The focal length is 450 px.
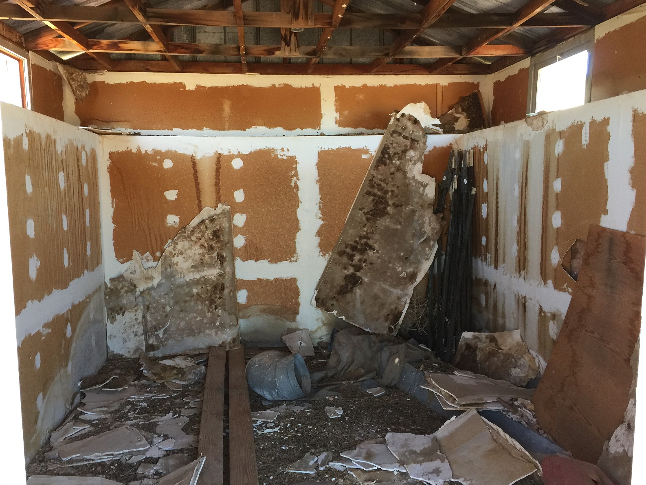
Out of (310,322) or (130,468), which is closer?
(130,468)

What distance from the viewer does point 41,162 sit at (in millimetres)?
2925

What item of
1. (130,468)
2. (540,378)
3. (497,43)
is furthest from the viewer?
(497,43)

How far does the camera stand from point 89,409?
10.8 ft

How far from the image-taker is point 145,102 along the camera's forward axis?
476 centimetres

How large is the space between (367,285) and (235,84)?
258 centimetres

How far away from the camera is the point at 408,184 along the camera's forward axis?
4.46 m

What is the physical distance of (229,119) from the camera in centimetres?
487

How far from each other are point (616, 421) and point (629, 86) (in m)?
2.25

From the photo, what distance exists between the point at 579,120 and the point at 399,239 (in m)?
2.00

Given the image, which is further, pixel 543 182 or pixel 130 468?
pixel 543 182

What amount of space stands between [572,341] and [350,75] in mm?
3526

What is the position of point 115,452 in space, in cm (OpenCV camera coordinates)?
(-128, 129, 277)

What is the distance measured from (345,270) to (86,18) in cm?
299

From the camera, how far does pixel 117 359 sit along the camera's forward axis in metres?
4.29

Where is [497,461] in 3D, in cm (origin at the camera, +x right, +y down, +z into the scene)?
(94, 118, 243)

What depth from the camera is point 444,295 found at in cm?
434

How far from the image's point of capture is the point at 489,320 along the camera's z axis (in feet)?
13.4

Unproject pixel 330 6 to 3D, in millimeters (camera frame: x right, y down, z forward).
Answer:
(84, -2516, 4784)

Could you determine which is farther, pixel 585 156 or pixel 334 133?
pixel 334 133

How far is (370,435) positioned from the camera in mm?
3025

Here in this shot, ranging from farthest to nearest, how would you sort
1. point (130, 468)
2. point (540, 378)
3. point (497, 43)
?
point (497, 43) > point (540, 378) > point (130, 468)

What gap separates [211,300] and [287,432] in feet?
5.87
